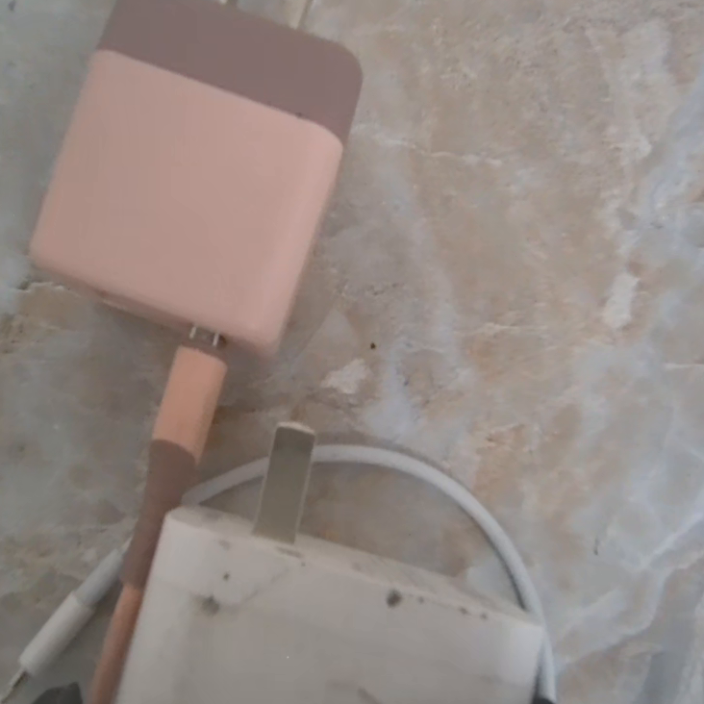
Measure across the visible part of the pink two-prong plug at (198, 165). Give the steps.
Physical size ≈ 4.0 cm
Edge pixels: (71, 120), (324, 210)
Size in the image = √((324 - 71)² + (210 - 120)²) = 269 px
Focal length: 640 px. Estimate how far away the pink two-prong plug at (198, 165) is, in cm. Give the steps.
Distance from the camera = focal length × physical size / size in the image = 640 × 4.0 / 269 = 9.5 cm
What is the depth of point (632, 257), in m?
0.125
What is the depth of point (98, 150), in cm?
9.7
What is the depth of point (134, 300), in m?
0.097
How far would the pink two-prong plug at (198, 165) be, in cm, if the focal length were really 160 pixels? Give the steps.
Distance from the camera = focal length × physical size / size in the image = 160 × 4.0 / 269 = 2.4 cm
